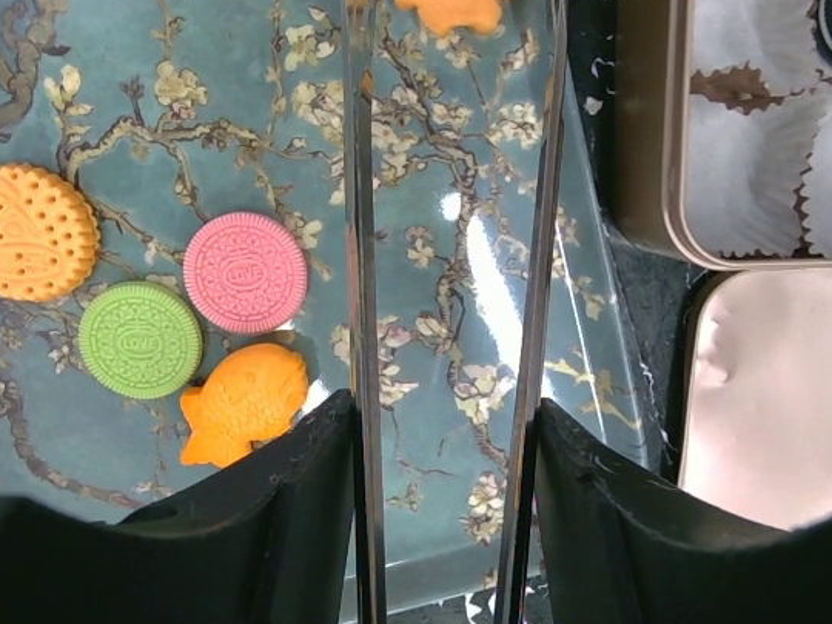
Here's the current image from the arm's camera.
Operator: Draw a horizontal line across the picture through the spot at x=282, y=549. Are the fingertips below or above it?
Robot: Above.
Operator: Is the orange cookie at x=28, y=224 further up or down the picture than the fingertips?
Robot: Up.
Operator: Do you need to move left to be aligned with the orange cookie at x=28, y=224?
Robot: Yes.
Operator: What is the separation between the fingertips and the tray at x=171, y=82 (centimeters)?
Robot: 15.6
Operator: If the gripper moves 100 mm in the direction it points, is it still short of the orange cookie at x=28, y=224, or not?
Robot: No.
